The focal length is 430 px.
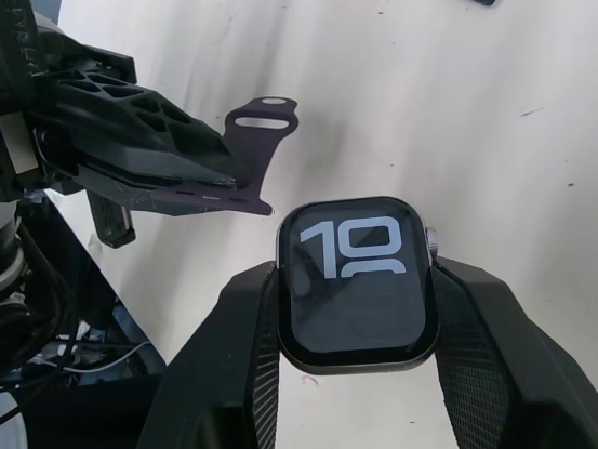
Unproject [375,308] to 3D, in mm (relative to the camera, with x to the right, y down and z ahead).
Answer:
(16, 18, 88)

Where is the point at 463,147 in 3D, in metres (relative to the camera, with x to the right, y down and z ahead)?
(0.061, -0.028, 0.155)

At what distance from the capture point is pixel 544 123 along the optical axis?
0.135 meters

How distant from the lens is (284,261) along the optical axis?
96 mm

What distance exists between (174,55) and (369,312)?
31.0cm

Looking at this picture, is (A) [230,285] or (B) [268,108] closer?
(A) [230,285]

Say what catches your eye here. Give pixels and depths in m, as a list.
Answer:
- strap (246,147): 0.123 m

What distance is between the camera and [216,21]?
0.955 feet

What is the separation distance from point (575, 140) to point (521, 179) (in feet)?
0.063

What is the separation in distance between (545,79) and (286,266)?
109mm

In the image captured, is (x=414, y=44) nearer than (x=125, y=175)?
No

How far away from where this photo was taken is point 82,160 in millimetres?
114

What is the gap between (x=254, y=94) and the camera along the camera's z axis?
252 millimetres

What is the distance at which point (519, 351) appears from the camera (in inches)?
2.43

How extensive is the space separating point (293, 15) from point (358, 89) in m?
0.071

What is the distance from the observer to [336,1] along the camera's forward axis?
20.9 cm

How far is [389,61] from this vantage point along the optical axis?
0.599 ft

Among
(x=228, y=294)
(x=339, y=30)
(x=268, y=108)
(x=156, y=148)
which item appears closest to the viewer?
(x=228, y=294)
